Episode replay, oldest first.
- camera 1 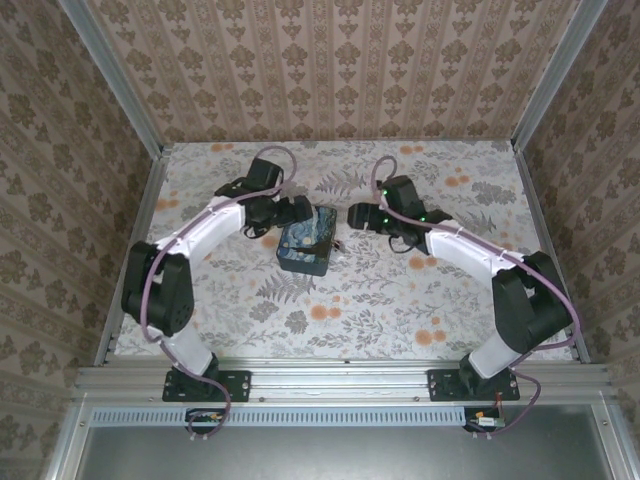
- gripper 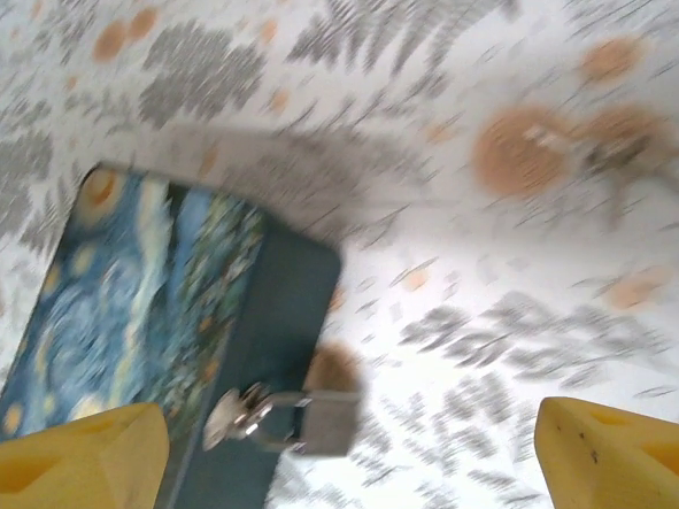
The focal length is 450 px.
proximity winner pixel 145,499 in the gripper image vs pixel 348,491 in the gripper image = pixel 145,499 in the gripper image
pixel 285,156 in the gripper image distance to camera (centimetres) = 27.5
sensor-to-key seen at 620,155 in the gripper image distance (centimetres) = 19.1
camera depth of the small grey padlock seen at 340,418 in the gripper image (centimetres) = 21.2
